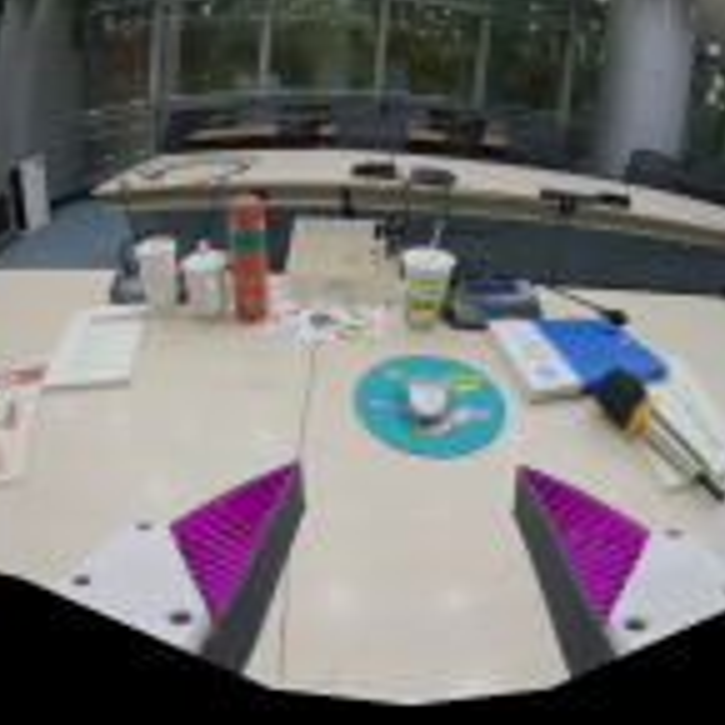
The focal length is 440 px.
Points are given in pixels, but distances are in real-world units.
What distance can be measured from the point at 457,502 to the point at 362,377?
25.8 centimetres

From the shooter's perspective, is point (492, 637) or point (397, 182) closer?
point (492, 637)

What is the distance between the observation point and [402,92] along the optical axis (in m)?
4.625

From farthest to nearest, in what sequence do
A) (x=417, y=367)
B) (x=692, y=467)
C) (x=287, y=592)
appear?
(x=417, y=367)
(x=692, y=467)
(x=287, y=592)

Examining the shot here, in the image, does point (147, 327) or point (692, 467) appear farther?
point (147, 327)

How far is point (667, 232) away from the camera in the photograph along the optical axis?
182.6 centimetres

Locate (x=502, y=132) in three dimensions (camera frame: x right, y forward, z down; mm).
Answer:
(1482, 4088, -2469)

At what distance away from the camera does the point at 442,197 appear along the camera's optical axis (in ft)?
5.745

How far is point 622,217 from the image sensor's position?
1.791 m

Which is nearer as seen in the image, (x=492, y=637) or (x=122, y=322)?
(x=492, y=637)

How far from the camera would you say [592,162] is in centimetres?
370.3

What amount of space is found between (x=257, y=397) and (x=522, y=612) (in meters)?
0.449

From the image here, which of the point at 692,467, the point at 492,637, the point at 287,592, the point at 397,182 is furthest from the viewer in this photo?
the point at 397,182

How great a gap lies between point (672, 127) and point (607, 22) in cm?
132.0

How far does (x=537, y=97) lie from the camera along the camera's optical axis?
469.1 centimetres

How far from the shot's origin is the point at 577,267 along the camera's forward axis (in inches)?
107.93

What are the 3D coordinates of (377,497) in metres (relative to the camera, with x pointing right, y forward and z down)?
(0.014, 0.490, 0.157)

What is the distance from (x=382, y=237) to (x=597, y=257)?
249.0 cm

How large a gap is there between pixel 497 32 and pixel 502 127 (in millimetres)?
1611

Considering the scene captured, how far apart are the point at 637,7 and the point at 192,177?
4194 millimetres

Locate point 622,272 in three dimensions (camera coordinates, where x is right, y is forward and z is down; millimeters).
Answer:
(1900, 2760, -623)

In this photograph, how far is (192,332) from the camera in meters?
0.753

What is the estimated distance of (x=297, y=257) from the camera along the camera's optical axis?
88.1 cm
